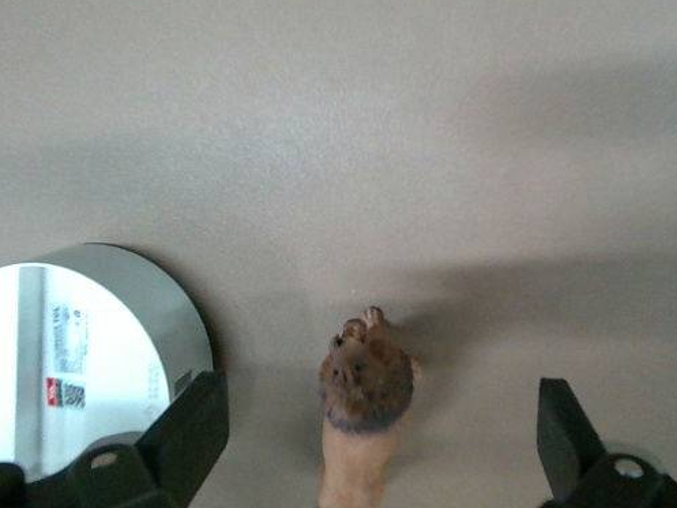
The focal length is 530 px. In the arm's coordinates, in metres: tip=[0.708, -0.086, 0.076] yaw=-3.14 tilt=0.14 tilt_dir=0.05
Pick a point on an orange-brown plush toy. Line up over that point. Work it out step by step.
Orange-brown plush toy: at (365, 373)
Where the gripper would land: (392, 388)
Gap right in the image ≈ -0.008 m
Gap up in the image ≈ 0.007 m
Image right, in the arm's axes = (cos(yaw), sin(yaw)) = (cos(-3.14), sin(-3.14)) = (-1.000, -0.002)
Image up, in the arm's axes = (-sin(yaw), cos(yaw)) = (0.002, -1.000)
Move = gap right × image right + gap up × image up = -0.008 × (-1.000, -0.002) + 0.007 × (0.002, -1.000) = (0.008, -0.007) m
New position = tip + move = (0.708, -0.086) + (0.008, -0.007) = (0.716, -0.093) m
Length of the move = √(0.008² + (-0.007)²) = 0.011 m
Lined up before moving (within 0.02 m)? 0.011 < 0.02, so yes
